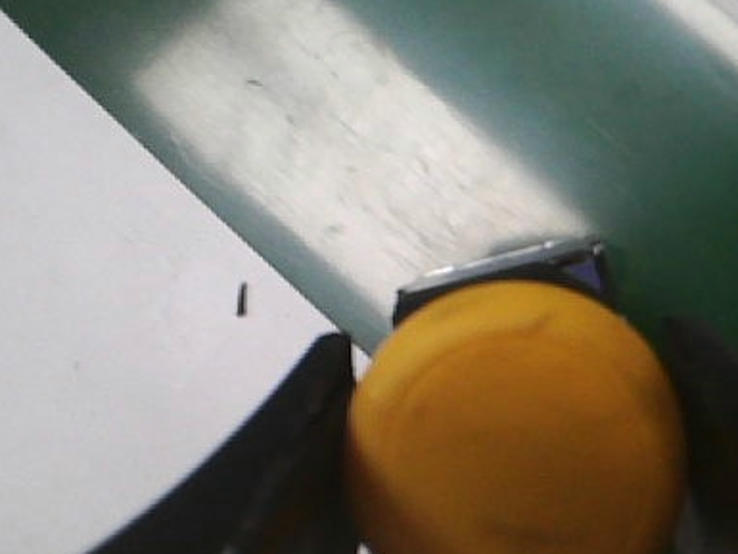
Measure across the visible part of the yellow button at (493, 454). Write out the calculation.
Physical size ≈ 3.4 cm
Opposite edges: (347, 454), (683, 454)
Apparent size = 683 - 347 = 336 px
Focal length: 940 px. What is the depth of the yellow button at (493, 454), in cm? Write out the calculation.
Distance from the camera = focal length · physical size / apparent size = 940 · 3.4 / 336 = 9.5 cm
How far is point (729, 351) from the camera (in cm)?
10.2
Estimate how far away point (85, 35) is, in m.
0.30
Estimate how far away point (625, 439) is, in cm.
9.3
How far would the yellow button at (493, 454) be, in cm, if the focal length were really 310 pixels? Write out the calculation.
Distance from the camera = focal length · physical size / apparent size = 310 · 3.4 / 336 = 3.1 cm
